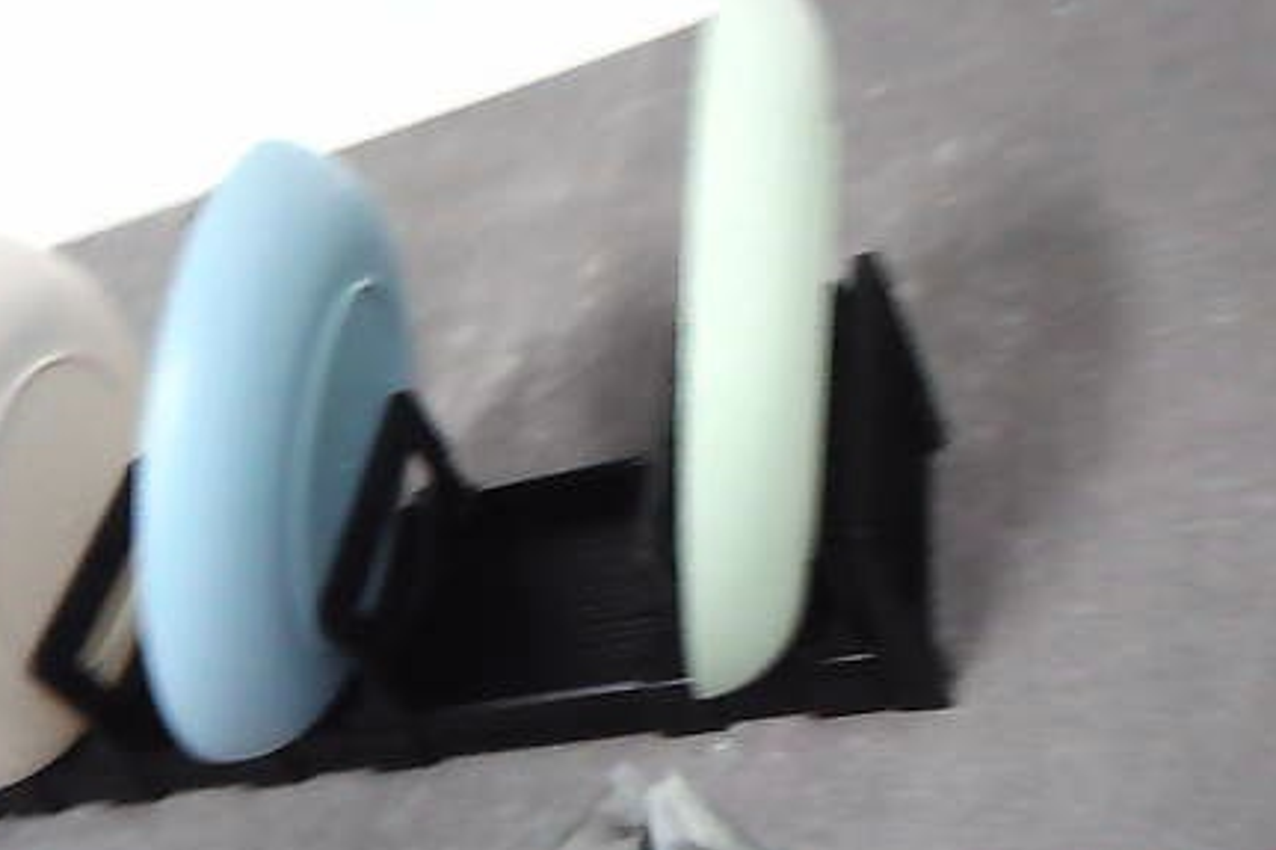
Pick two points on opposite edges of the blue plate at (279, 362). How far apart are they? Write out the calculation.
Physical size ≈ 17.8 cm
Edge pixels: (199, 753), (326, 160)
Size in the image = √((326 − 199)² + (753 − 160)²) = 606 px
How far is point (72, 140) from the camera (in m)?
0.837
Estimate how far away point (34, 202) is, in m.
0.877
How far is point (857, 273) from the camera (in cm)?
40.1
